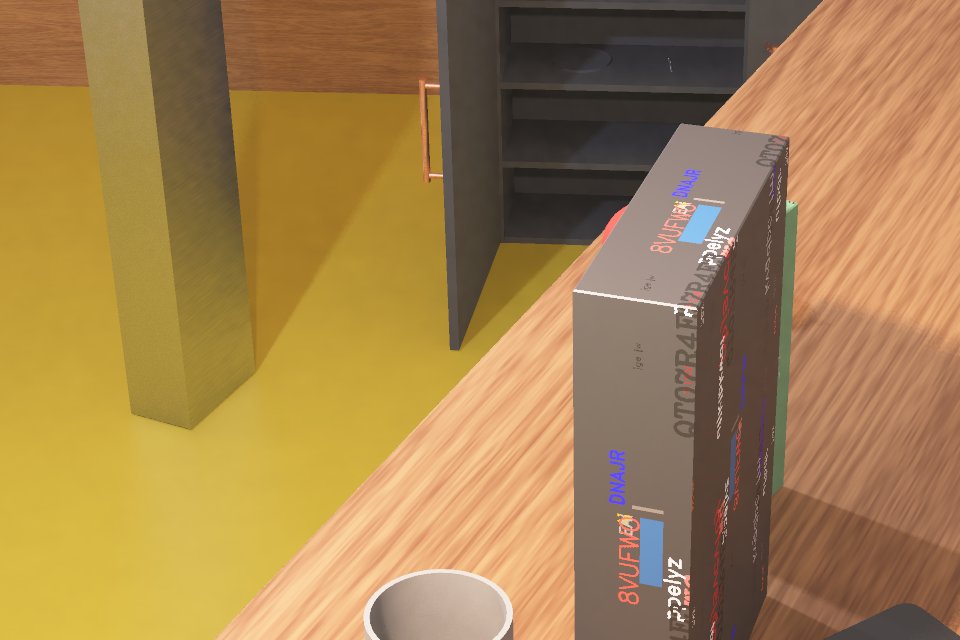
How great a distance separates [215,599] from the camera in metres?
2.661

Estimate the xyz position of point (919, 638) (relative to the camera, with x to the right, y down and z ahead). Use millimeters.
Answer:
(242, 176, 1183)

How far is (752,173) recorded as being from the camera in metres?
1.052

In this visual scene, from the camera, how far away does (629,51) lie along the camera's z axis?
11.154ft

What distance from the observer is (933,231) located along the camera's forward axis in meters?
1.611

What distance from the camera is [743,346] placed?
3.457ft

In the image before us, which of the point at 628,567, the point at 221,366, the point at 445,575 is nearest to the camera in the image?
the point at 628,567

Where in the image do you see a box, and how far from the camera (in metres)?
(680, 395), 0.964 metres

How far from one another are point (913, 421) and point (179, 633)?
1.414 m

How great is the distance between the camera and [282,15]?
3.912 meters

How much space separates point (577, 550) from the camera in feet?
3.372

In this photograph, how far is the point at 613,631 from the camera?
104.5cm

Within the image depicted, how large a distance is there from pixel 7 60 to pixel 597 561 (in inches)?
125.94

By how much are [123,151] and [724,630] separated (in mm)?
1826

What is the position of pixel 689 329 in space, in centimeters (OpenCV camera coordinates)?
(9.2, 0.4, 94.6)

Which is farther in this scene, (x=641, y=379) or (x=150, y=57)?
(x=150, y=57)

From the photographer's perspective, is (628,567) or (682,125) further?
(682,125)

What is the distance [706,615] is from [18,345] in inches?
90.24
